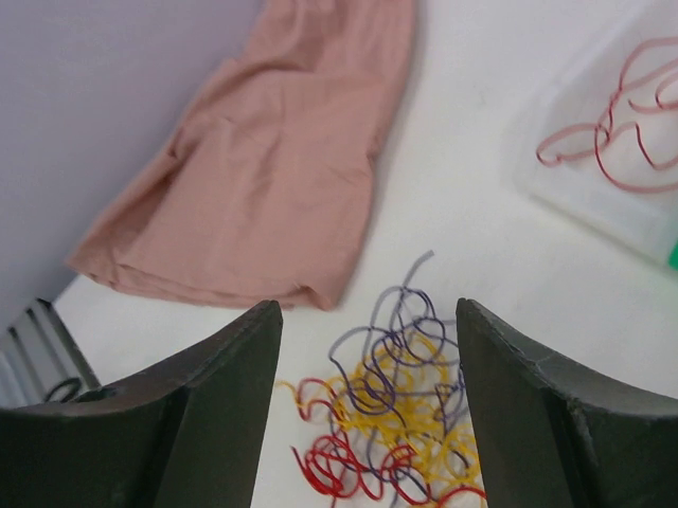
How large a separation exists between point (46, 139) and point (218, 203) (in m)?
0.222

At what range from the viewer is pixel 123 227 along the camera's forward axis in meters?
0.553

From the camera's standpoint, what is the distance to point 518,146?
0.391 meters

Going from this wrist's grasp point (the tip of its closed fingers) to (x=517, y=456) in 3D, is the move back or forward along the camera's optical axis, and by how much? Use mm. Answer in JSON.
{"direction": "back", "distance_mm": 64}

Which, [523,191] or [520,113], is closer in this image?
[523,191]

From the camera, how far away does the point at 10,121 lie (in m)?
0.522

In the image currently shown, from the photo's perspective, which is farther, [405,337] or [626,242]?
[405,337]

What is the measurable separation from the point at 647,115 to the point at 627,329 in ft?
0.584

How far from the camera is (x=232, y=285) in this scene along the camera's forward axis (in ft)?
1.474

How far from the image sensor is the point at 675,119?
0.331 metres

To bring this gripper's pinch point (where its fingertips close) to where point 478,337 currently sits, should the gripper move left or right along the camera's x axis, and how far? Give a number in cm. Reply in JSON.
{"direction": "right", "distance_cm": 2.7}

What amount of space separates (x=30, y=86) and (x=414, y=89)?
41.8cm

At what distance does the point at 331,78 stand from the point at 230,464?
0.486 m

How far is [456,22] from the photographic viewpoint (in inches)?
20.23

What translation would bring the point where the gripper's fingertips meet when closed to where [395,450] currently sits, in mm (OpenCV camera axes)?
(30, 117, 161)

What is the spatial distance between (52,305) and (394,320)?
467mm

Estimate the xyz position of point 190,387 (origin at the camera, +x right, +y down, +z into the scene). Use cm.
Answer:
(-2.5, 2.3, 8.0)

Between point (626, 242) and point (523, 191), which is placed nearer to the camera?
point (626, 242)

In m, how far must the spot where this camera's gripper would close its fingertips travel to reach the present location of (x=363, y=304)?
0.236

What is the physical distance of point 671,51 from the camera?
33.8 centimetres

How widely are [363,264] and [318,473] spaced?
17.1cm

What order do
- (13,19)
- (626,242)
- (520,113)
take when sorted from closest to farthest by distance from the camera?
(626,242) → (520,113) → (13,19)

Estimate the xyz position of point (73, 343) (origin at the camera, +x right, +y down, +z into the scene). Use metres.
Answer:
(-0.301, 0.102, 0.541)

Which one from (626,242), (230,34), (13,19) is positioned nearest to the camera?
(626,242)

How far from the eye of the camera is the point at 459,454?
0.290m

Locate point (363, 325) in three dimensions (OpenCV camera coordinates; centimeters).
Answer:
(2.1, 5.8, 37.3)

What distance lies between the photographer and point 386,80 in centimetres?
48.0
